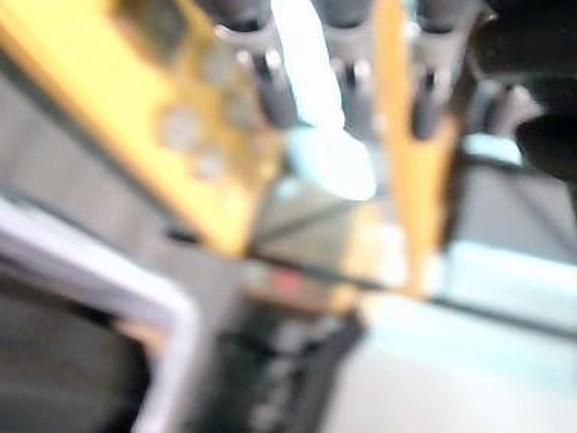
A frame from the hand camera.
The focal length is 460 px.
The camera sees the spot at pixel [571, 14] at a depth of 50 mm.
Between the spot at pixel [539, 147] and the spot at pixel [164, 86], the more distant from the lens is the spot at pixel [164, 86].
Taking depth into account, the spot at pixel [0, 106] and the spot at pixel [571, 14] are 885 mm apart.
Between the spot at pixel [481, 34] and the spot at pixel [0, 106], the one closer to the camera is the spot at pixel [481, 34].
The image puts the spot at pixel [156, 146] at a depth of 832 mm.
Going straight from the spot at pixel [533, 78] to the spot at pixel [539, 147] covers 11 mm.
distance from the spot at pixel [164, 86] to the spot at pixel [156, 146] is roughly 99 mm
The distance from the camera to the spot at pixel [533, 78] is 60 mm.
